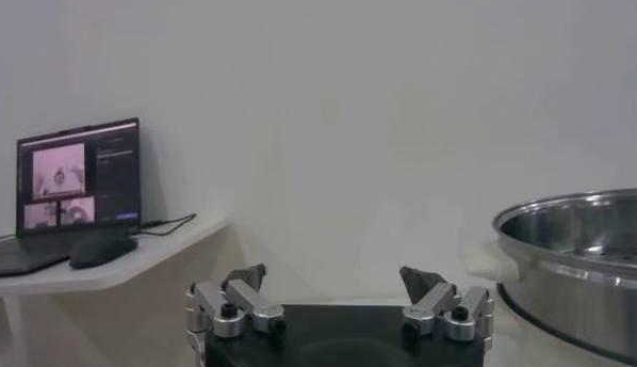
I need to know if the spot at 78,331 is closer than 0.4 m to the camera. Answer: No.
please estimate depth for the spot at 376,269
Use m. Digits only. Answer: 0.731
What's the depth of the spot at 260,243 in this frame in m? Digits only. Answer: 0.787
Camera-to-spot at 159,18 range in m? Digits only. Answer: 0.813
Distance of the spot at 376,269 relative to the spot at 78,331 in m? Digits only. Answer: 0.796
